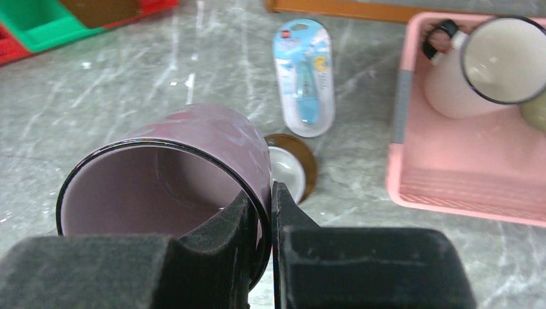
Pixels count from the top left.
1. Between the spot at pixel column 342, row 243 and the spot at pixel column 79, row 103, which is nearer the lens?
The spot at pixel column 342, row 243.
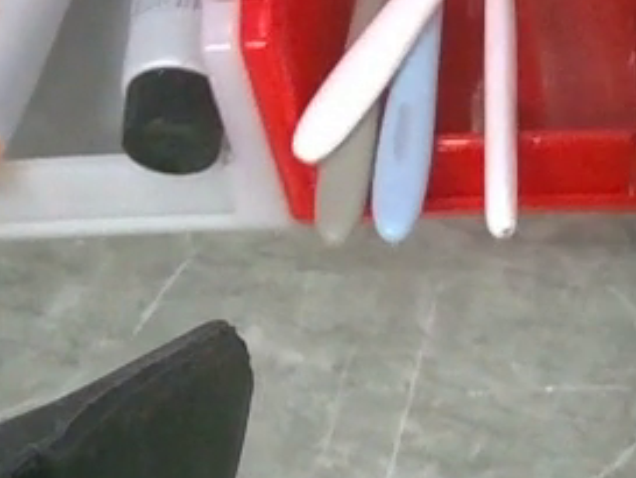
2. Between the spot at pixel column 618, row 301 and the spot at pixel column 57, row 278, which is nearer the lens?
The spot at pixel column 618, row 301.
